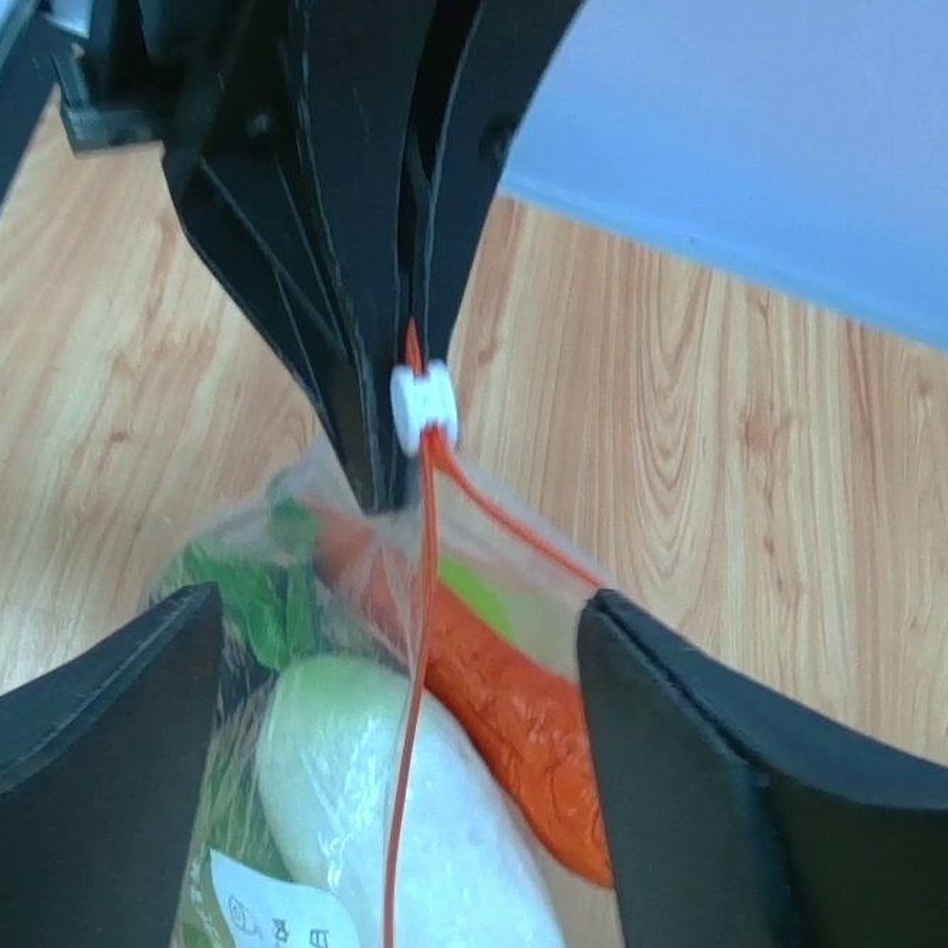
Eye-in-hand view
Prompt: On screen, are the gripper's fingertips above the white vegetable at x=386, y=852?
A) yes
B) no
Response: A

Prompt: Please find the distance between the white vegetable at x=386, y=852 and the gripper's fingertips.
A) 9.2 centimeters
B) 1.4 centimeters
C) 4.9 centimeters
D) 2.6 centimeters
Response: A

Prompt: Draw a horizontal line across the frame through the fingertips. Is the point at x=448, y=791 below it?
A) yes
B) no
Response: A

